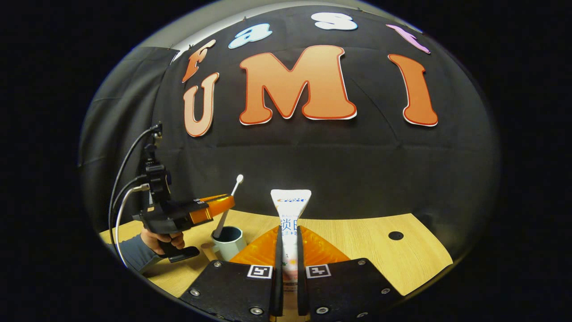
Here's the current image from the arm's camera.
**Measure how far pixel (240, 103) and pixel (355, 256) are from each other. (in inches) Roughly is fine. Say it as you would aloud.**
Twenty-five inches

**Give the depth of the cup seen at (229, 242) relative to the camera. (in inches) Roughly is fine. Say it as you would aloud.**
Nine inches

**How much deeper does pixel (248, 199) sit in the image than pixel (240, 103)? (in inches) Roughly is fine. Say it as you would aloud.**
Three inches

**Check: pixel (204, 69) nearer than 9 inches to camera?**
No

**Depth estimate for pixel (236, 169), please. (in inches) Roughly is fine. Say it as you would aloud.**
Twenty inches

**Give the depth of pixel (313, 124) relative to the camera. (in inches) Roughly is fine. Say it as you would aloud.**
Fifteen inches

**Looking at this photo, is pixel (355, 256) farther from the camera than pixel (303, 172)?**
No

